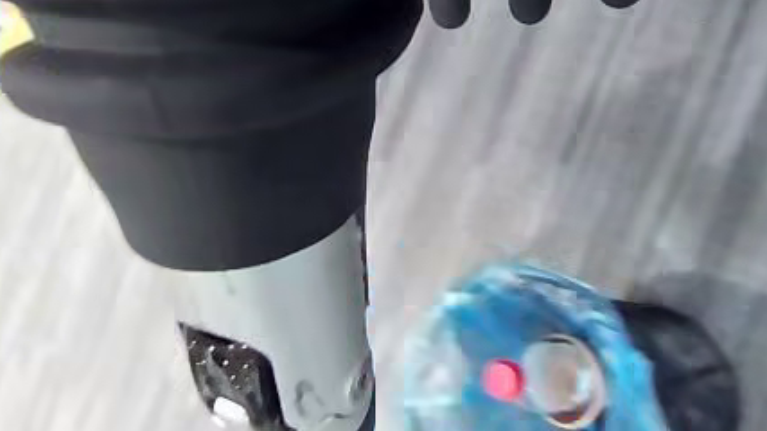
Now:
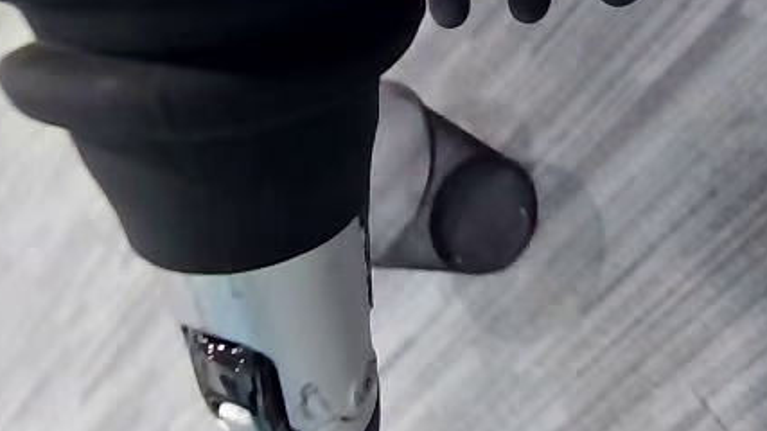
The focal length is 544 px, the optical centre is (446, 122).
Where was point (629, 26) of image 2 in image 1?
[669, 104]
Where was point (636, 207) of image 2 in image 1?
out of view
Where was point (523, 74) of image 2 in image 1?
[561, 193]
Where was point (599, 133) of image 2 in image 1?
[693, 241]
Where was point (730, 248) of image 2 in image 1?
out of view
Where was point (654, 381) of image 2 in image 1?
out of view
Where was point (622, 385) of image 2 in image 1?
out of view
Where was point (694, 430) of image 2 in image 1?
out of view
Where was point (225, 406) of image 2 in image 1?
on the gripper
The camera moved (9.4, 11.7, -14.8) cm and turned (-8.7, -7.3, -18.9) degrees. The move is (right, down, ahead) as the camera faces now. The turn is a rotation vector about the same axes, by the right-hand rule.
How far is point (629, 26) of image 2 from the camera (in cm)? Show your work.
Match in image 1: (669, 104)
Lens distortion: small
Without the rotation = (669, 104) rotated by (8.7, 7.3, 18.9) degrees = (763, 109)
Shift in x = 763 − 629 = 134 px
Pixels from centre = 763 − 446 = 317 px
Depth = (focal length × move right − pixels from centre × move ahead) ÷ shift = (544 × 9.4 − 317 × (-14.8)) ÷ 134 = (5113.6 − (-4691.6)) ÷ 134 = 9805.2 ÷ 134 = 73.2 cm
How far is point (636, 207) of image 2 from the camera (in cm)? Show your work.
Match in image 1: out of view, so can't triangulate
Depth ≈ 65.0 cm
